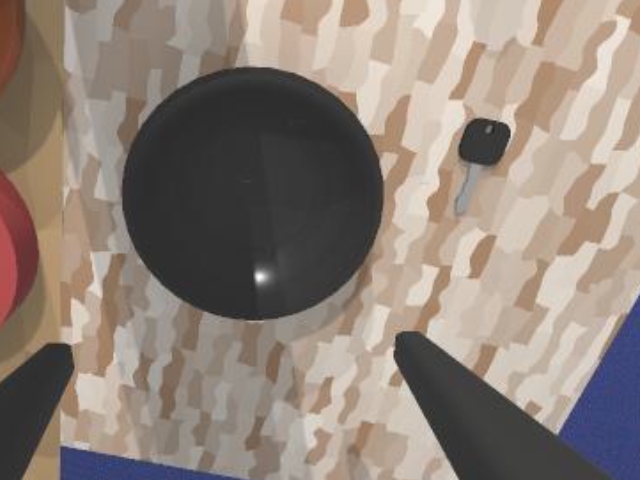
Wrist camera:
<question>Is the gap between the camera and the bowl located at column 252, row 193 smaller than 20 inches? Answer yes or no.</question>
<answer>yes</answer>
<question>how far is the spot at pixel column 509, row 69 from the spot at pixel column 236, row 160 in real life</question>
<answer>It comes to 5.1 inches.</answer>
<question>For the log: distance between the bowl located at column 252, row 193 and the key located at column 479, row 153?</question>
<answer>approx 4.3 inches</answer>
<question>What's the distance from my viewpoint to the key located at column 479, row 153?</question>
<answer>Somewhere near 9.5 inches.</answer>
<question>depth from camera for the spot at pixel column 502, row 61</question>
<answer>Around 9.1 inches.</answer>
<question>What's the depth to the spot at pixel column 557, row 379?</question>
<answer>11.7 inches.</answer>
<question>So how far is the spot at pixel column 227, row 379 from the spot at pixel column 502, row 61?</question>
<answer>Straight line: 8.4 inches.</answer>
